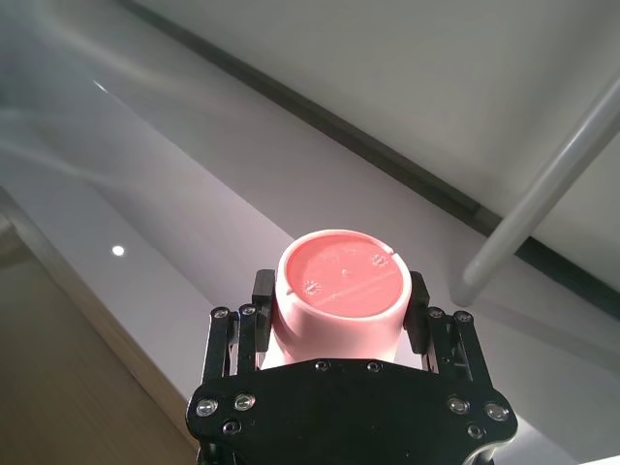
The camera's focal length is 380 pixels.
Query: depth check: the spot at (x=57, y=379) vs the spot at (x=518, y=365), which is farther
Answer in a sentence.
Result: Looking at the spot at (x=57, y=379) and the spot at (x=518, y=365), the one further back is the spot at (x=57, y=379).
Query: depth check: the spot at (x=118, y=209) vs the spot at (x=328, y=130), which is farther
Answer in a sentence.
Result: Looking at the spot at (x=118, y=209) and the spot at (x=328, y=130), the one further back is the spot at (x=118, y=209).
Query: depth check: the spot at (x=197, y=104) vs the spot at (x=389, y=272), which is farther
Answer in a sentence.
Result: Looking at the spot at (x=197, y=104) and the spot at (x=389, y=272), the one further back is the spot at (x=197, y=104).
